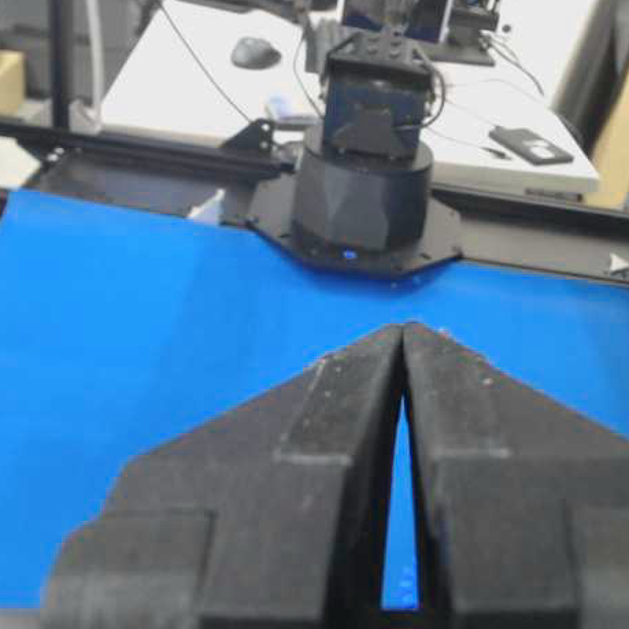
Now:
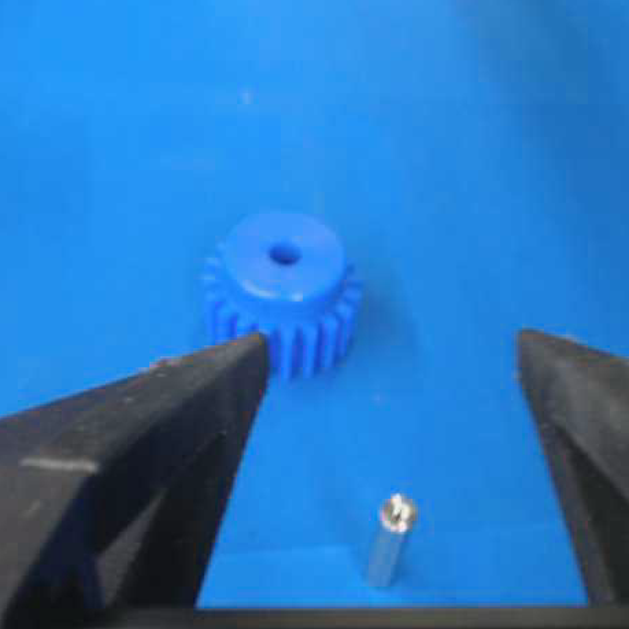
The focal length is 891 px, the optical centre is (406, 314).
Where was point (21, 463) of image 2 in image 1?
on the gripper
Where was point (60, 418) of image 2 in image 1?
on the gripper
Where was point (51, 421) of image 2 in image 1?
on the gripper
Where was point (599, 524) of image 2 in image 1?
on the gripper
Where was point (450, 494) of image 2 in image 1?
out of view
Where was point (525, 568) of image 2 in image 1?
out of view
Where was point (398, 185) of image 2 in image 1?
hidden
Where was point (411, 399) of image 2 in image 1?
out of view
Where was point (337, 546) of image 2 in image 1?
out of view
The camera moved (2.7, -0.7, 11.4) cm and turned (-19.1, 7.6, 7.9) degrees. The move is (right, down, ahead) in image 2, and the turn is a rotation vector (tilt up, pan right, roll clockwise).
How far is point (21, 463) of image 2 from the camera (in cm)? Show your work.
Match in image 1: it moves with the camera, so can't triangulate
Estimated depth ≈ 8.4 cm
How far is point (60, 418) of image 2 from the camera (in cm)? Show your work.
Match in image 1: it moves with the camera, so can't triangulate
Estimated depth ≈ 9.7 cm
